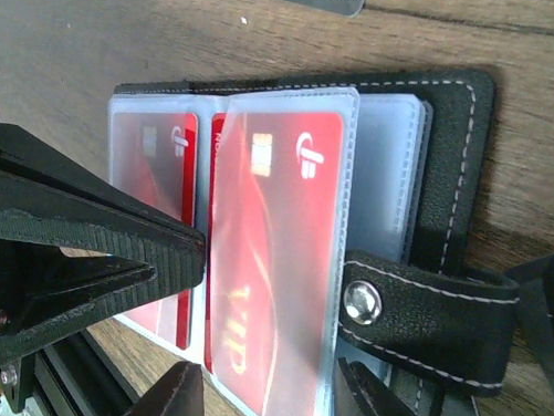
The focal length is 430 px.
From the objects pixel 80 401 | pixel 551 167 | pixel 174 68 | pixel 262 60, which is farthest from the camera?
pixel 80 401

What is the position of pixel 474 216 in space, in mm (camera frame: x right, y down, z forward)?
(43, 2, 95)

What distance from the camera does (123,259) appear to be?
14.8 cm

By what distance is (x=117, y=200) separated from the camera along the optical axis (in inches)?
5.20

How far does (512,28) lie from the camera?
9.0cm

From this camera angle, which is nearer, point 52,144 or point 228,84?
point 228,84

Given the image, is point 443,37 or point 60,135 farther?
point 60,135

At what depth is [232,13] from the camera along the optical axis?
0.472ft

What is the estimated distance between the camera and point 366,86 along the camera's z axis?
107 millimetres

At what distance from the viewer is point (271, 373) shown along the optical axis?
115 mm

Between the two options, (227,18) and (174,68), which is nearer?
(227,18)

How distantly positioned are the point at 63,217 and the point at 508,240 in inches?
4.30

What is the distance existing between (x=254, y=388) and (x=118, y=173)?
0.343 ft

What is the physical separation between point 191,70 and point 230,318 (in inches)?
3.57

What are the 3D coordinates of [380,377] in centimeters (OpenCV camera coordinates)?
(2.6, 4.3, 10.7)

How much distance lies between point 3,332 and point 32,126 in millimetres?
185

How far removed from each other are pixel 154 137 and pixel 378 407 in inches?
4.83

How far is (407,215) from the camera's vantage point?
0.10 m

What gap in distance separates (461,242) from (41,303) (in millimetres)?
130

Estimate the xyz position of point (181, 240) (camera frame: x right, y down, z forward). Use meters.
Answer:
(-0.029, 0.010, 0.132)

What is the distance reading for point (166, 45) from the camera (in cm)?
17.0

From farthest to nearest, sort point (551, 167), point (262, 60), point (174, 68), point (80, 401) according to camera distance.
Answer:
point (80, 401)
point (174, 68)
point (262, 60)
point (551, 167)

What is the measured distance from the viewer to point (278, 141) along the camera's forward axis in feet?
0.36
